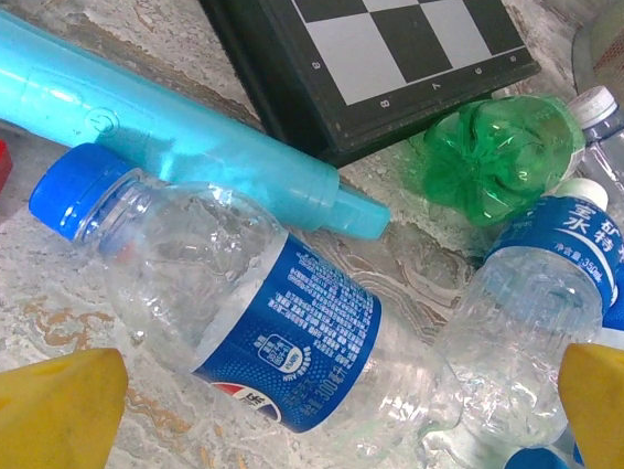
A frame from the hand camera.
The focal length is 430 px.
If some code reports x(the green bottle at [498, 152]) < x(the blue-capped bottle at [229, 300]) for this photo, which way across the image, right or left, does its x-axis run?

Left.

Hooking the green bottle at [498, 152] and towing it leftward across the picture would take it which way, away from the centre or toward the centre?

Toward the centre.

